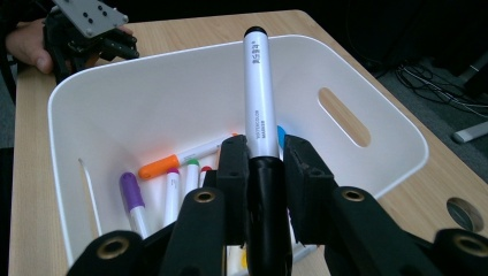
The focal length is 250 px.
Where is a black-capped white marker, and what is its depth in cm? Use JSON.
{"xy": [260, 108], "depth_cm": 10.4}
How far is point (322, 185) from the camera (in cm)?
6.8
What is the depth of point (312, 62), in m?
0.283
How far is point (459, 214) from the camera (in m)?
0.353
